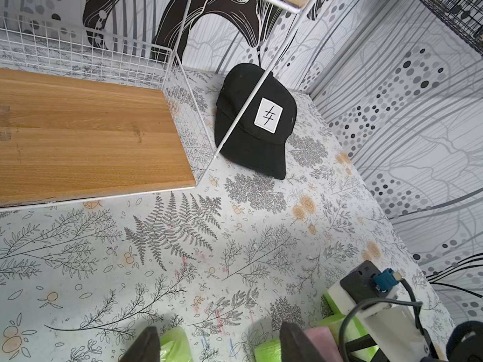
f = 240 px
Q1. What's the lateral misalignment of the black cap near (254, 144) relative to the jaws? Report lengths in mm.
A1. 71mm right

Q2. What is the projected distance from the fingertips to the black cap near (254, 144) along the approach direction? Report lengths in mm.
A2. 393mm

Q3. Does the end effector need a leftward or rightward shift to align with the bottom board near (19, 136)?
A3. Left

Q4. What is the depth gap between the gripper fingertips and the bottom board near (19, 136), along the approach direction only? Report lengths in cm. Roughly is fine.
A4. 22cm

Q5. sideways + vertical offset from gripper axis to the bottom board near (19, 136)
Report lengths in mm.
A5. 237mm left and 25mm up

